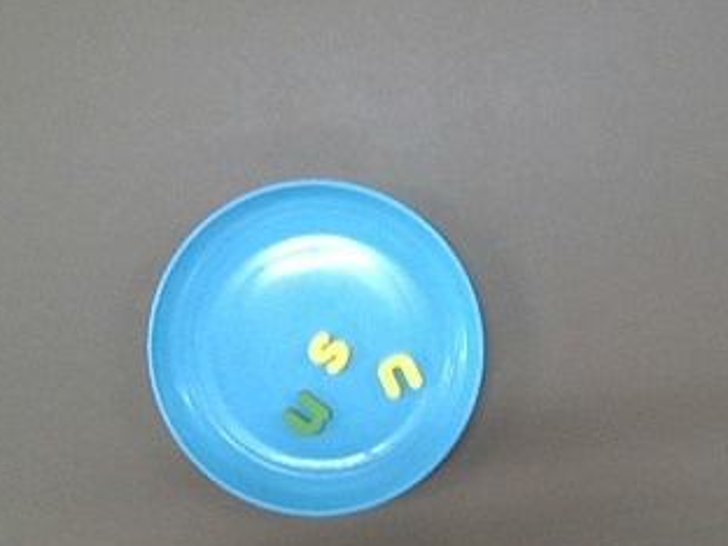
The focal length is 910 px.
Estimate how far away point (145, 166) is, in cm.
55.5
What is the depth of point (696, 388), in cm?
54.8
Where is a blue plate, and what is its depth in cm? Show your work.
Position in the image: (313, 339)
Edges: (315, 180), (315, 514)
Apparent span = 514 − 180 = 334 px
Actual span ≈ 19.7 cm
Depth = focal length × actual span / apparent span = 910 × 19.7 / 334 = 53.7 cm
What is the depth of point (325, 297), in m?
0.55
